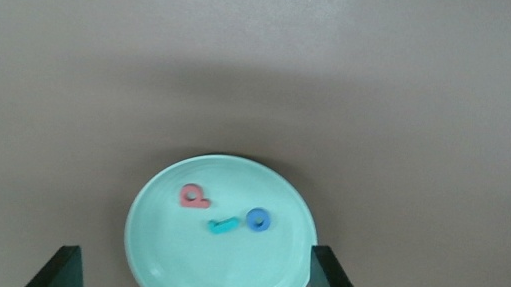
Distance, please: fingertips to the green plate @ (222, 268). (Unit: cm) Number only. 29.1
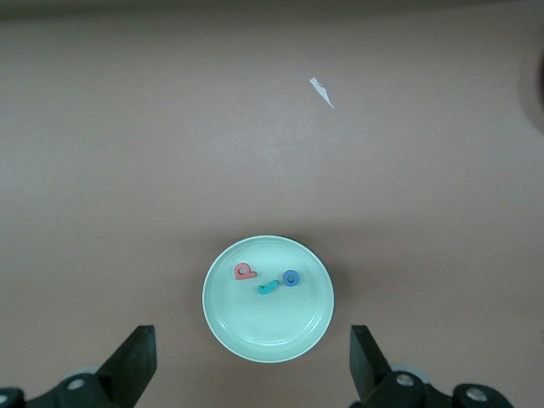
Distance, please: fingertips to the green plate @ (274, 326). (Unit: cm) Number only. 37.7
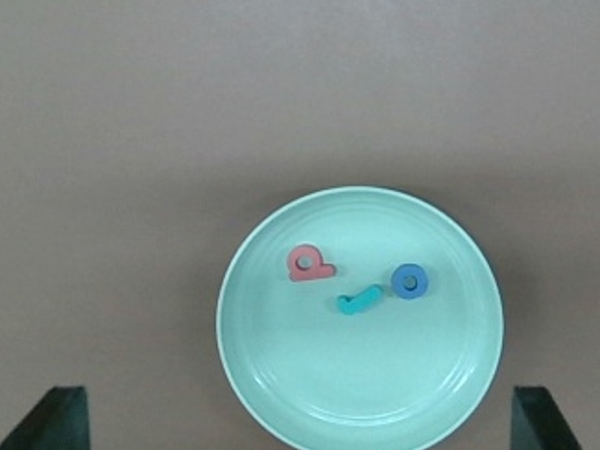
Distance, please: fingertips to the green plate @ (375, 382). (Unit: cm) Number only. 37.6
